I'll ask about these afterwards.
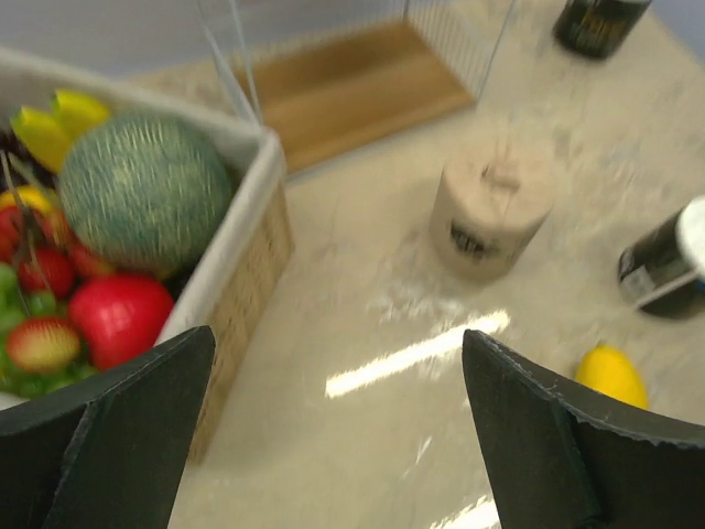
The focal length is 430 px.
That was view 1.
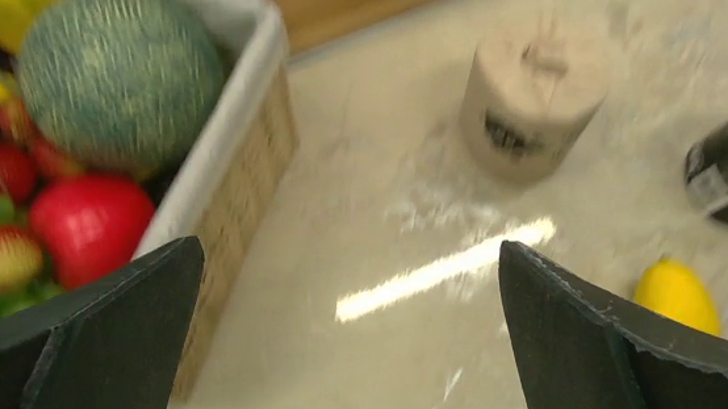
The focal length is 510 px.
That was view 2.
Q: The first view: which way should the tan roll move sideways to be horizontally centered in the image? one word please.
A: left
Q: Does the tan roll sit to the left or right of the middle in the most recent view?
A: right
